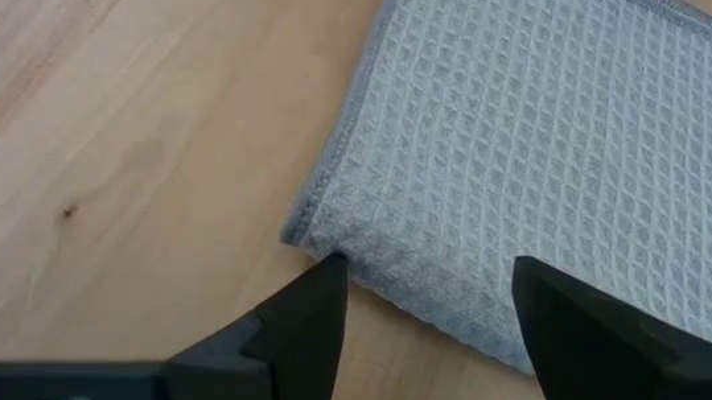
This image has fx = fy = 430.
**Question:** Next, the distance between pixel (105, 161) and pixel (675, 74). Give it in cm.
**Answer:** around 22.1 centimetres

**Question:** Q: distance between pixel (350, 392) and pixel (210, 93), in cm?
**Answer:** around 10.6 centimetres

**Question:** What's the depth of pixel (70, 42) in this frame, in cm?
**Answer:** around 14.7 centimetres

